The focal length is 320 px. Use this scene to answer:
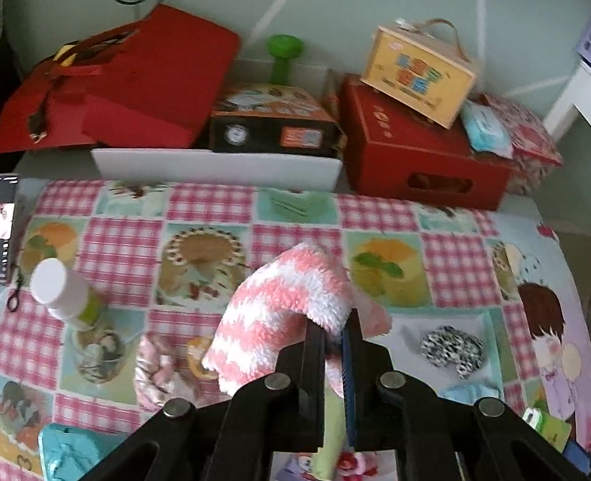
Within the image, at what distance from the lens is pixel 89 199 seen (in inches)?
16.31

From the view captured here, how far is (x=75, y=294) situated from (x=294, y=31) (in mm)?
607

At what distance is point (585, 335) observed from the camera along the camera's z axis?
0.38m

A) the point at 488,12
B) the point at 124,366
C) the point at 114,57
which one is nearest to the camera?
the point at 124,366

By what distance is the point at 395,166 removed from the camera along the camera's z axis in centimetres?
51.9

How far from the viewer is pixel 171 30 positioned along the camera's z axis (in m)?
0.46

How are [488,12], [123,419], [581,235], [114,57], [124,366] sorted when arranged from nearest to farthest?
[123,419]
[124,366]
[114,57]
[488,12]
[581,235]

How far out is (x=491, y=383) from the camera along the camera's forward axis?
1.077 ft

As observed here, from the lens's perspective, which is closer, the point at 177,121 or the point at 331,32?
the point at 177,121

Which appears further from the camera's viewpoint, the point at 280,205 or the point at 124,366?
the point at 280,205

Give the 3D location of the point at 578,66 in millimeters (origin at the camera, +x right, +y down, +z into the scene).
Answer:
(731, -465, 500)

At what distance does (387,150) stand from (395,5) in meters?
0.33

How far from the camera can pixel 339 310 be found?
0.11 metres

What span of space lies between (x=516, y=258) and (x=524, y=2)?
22.17 inches

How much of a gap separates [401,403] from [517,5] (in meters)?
0.79

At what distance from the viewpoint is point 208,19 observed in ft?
1.74

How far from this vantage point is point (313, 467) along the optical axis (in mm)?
256

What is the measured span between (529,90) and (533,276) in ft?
1.74

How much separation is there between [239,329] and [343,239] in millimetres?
312

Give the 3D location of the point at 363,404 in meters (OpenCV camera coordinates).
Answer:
(0.016, 0.042, 0.073)

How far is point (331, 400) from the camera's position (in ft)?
0.98

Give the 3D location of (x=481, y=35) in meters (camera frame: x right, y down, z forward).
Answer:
(0.398, -0.457, 0.516)

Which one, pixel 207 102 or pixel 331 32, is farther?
pixel 331 32
